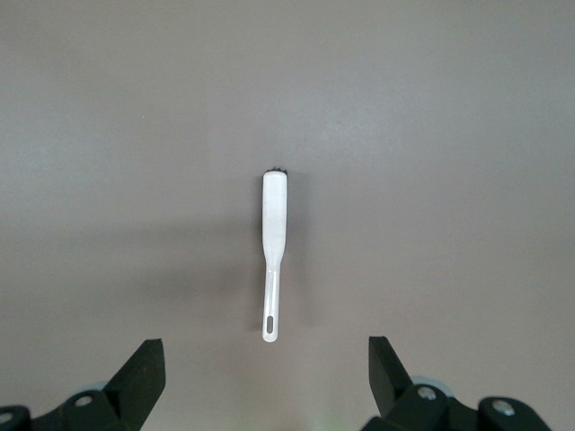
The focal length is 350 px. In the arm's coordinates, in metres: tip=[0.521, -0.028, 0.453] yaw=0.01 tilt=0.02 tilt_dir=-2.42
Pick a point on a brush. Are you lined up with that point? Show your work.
Brush: at (275, 234)
Spot straight below the gripper: (284, 220)
Error right in the picture ≈ -0.014 m
Error up in the picture ≈ -0.024 m
Picture right, in the arm's axes = (cos(yaw), sin(yaw)) = (cos(0.01), sin(0.01)) = (1.000, 0.010)
Picture up, in the arm's axes = (-sin(yaw), cos(yaw)) = (-0.010, 1.000)
Move = error right × picture right + error up × picture up = -0.014 × (1.000, 0.010) + (-0.024) × (-0.010, 1.000) = (-0.014, -0.024) m
Goal = tip + move = (0.521, -0.028) + (-0.014, -0.024) = (0.507, -0.052) m
Distance to move = √((-0.014)² + (-0.024)²) = 0.028 m
Lined up (within 0.02 m)? 0.028 ≥ 0.02, so no
